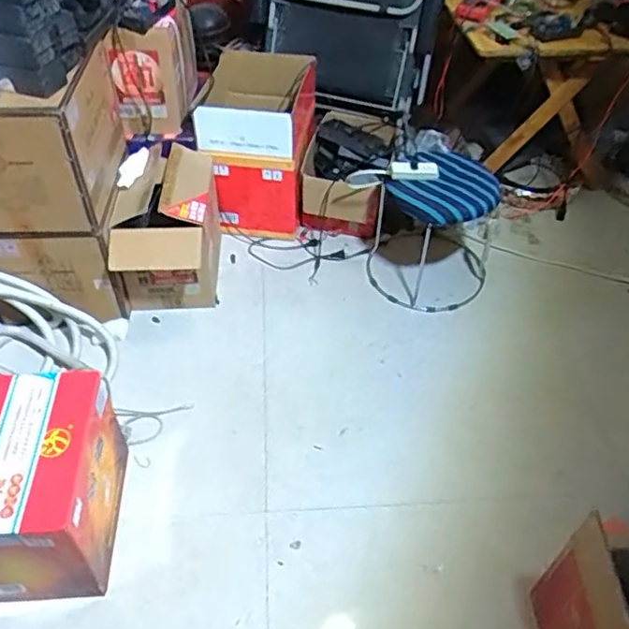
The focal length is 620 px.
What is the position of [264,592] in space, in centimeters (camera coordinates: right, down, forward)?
(-9.8, 54.1, 120.6)

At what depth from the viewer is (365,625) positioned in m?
1.143

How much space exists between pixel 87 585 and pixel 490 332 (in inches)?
44.97

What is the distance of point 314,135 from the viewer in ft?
6.232

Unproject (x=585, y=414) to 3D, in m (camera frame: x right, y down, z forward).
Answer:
(0.651, 0.239, 1.491)

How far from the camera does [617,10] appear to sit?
1.751m

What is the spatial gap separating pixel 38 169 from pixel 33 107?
14.0cm

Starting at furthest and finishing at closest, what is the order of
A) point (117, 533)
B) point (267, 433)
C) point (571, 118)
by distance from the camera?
point (571, 118) → point (267, 433) → point (117, 533)

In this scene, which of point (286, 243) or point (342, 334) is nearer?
point (342, 334)

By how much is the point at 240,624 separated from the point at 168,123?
4.095 ft

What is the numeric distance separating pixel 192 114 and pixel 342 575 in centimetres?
122.0

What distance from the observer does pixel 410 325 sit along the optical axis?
170.8 centimetres

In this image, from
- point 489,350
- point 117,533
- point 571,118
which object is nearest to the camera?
point 117,533

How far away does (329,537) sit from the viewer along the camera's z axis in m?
1.273

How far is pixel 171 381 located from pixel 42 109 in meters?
0.686

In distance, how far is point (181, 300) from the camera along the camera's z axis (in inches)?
66.70

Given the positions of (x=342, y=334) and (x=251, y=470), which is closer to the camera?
(x=251, y=470)

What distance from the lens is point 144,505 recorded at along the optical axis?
135.1cm

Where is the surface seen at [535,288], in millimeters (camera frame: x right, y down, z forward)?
(632, -74, 1769)

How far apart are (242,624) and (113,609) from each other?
0.824ft

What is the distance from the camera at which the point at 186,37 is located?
165.4 centimetres

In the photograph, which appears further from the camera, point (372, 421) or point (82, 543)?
point (372, 421)

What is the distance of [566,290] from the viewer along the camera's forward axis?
1.760m
